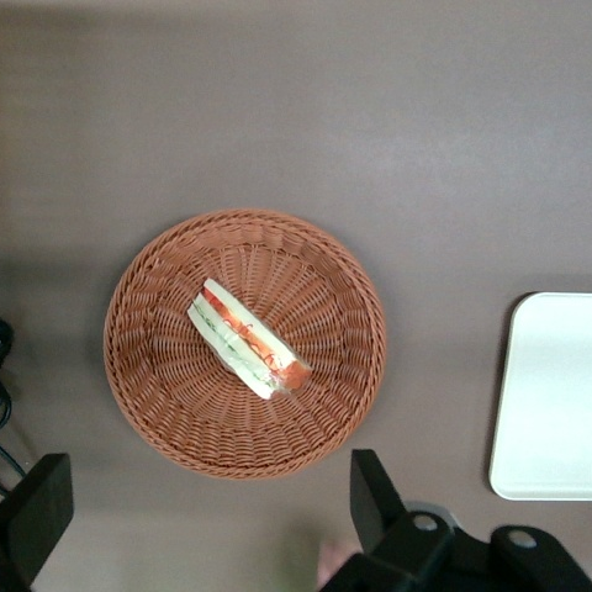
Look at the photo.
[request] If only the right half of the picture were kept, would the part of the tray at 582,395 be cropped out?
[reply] no
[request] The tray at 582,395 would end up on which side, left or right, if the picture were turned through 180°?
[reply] left
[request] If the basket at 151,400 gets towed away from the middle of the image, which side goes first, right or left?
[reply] left
